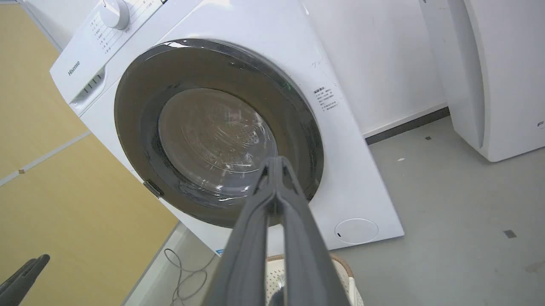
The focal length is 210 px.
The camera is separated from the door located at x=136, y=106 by 0.443 m.
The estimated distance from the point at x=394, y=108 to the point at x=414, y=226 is 0.504 m.
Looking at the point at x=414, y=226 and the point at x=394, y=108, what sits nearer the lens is the point at x=414, y=226.
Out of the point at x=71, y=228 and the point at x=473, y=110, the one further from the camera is the point at x=71, y=228.
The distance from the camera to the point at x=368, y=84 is 0.856 m.
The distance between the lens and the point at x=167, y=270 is 1.087 m.
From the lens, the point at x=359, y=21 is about 0.749 m away.
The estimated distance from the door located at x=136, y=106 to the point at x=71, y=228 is 0.810 m.
